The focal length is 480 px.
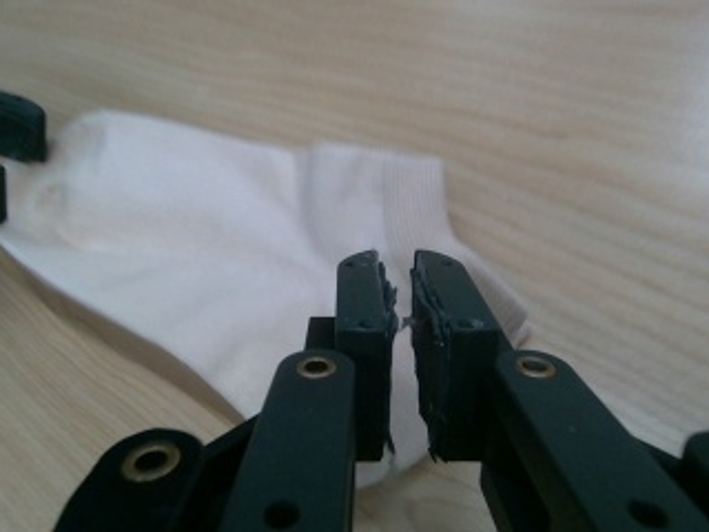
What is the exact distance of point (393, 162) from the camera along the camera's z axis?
0.144 metres

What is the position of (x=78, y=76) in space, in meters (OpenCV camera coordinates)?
(-0.145, -0.100, 0.252)

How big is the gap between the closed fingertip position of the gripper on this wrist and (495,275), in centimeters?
4.2

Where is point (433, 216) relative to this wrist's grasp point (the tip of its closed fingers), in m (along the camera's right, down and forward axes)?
(0.012, -0.020, 0.022)

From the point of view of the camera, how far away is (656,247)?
5.42 inches

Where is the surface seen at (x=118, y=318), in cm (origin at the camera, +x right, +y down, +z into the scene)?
(-7.5, 1.7, 15.3)

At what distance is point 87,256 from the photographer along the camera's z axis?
0.174 m

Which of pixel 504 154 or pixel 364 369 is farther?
pixel 504 154

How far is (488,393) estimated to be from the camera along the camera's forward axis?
7.3 centimetres

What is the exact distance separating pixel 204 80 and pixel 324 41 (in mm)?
59

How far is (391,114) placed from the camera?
0.622 feet

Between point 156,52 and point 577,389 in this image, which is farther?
point 156,52

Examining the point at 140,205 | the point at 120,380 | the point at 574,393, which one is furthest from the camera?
the point at 140,205

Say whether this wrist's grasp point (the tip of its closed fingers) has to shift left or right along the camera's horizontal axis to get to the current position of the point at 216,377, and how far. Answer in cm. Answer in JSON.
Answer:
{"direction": "left", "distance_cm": 4.5}

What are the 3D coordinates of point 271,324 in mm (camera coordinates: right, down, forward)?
(-23, 16, 133)

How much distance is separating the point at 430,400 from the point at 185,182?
0.131 metres

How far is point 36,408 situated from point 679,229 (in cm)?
20.2

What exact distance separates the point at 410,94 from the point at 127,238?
0.122 meters

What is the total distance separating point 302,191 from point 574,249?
88 mm

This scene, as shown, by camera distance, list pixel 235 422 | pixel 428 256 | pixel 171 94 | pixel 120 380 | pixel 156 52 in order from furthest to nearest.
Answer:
1. pixel 156 52
2. pixel 171 94
3. pixel 120 380
4. pixel 235 422
5. pixel 428 256

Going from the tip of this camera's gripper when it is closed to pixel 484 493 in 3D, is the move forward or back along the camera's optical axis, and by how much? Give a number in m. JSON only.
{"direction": "back", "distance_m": 0.040}

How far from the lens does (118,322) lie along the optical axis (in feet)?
0.503

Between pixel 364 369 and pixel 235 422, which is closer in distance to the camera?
pixel 364 369

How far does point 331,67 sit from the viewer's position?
21.3 cm

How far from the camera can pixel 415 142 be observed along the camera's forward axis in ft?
0.586

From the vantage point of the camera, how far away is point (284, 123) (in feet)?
0.654

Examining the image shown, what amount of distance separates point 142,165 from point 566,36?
175mm
